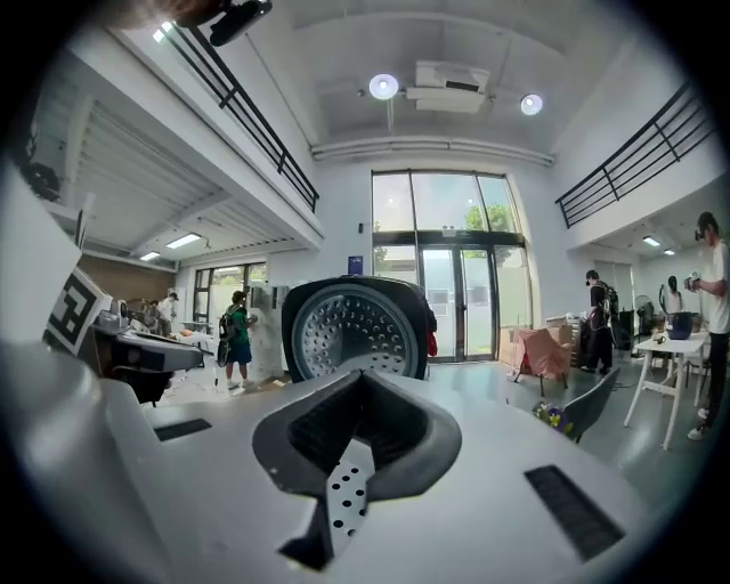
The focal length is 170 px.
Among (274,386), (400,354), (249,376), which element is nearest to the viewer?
(400,354)

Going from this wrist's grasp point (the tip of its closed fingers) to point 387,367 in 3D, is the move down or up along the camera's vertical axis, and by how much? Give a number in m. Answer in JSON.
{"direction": "down", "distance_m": 0.076}

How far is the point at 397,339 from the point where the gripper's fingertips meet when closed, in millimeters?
166

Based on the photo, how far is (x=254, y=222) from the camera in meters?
2.647

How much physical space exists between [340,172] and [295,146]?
1.186m

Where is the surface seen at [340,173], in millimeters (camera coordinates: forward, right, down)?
(3592, -567, -2702)

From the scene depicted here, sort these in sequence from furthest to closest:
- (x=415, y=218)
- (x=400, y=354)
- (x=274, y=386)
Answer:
(x=415, y=218)
(x=274, y=386)
(x=400, y=354)

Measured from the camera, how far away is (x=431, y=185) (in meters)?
3.493

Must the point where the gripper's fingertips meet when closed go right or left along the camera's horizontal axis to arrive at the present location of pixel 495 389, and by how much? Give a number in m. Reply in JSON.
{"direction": "right", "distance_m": 1.814}

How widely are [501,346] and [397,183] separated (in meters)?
4.149

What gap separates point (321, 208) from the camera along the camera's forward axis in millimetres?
3533

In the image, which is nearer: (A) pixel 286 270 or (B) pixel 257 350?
(B) pixel 257 350

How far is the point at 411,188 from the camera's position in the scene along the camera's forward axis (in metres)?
3.542

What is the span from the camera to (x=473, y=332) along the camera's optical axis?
9.942 feet

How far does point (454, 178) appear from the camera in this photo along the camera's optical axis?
3.428 metres

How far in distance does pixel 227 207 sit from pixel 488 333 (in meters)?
5.100

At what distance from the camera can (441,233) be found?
3309 millimetres

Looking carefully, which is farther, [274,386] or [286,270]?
[286,270]

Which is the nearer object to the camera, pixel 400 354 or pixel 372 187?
pixel 400 354

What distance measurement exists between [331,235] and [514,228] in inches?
162.97

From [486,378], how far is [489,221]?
3171 mm

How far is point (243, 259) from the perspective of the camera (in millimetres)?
3852

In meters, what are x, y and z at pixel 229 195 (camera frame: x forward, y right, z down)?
(1.582, -1.592, -1.104)

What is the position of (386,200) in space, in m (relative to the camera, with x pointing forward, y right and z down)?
(3.591, 0.479, -1.987)

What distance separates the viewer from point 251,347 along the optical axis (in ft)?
9.721

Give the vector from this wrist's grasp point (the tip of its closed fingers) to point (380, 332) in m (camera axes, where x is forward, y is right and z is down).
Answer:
(0.165, 0.032, 0.017)

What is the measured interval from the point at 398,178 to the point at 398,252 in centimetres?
188.2
